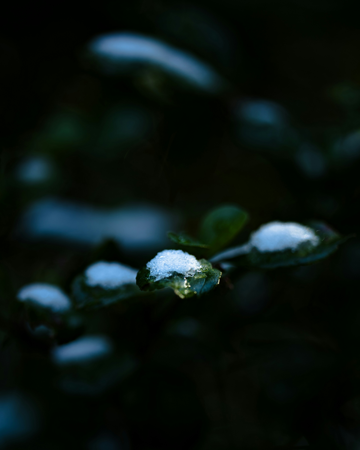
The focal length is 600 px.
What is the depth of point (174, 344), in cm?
20.8
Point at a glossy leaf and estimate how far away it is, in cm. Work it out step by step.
Position in the image: (182, 281)
Endpoints: (136, 282), (219, 280)
Apparent span = √((219 - 136)² + (282 - 280)²) = 83 px
Real span ≈ 1.9 cm
Depth = focal length · real span / apparent span = 600 · 1.9 / 83 = 13.7 cm
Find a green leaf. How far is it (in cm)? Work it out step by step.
Position in the image: (286, 254)
Endpoints: (212, 261), (348, 237)
Apparent span = √((348 - 212)² + (261 - 237)²) = 138 px
Real span ≈ 3.6 cm
Depth = focal length · real span / apparent span = 600 · 3.6 / 138 = 15.7 cm
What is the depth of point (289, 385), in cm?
21.1
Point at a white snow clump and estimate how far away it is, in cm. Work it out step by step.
Position in the image: (155, 57)
Endpoints: (93, 39), (221, 78)
Apparent span = √((221 - 93)² + (78 - 39)²) = 134 px
Real span ≈ 5.2 cm
Depth = focal length · real span / apparent span = 600 · 5.2 / 134 = 23.3 cm
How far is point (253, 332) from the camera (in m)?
0.24
